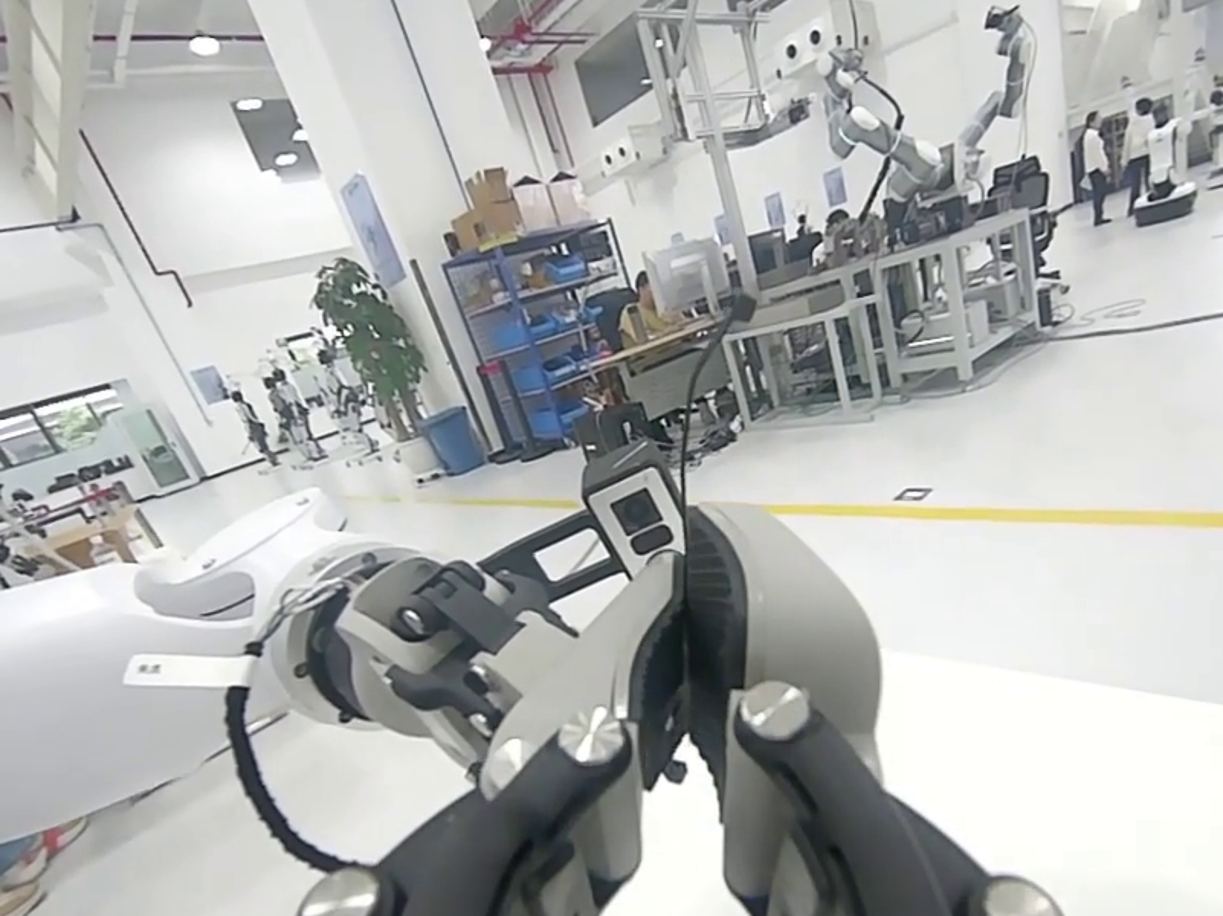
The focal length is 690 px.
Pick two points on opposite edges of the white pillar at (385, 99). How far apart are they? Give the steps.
Physical size ≈ 129.4 cm
Endpoints: (309, 133), (482, 58)
Apparent size = √((482 − 309)² + (133 − 58)²) = 189 px
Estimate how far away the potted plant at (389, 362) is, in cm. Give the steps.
Physical size ≈ 127.3 cm
Endpoints: (329, 265), (422, 416)
Apparent size = √((422 − 329)² + (416 − 265)²) = 177 px
Distance = focal length × physical size / apparent size = 690 × 127.3 / 177 = 496.3 cm
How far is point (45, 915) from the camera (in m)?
1.847
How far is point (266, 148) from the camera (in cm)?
618.0
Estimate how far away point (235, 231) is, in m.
6.134
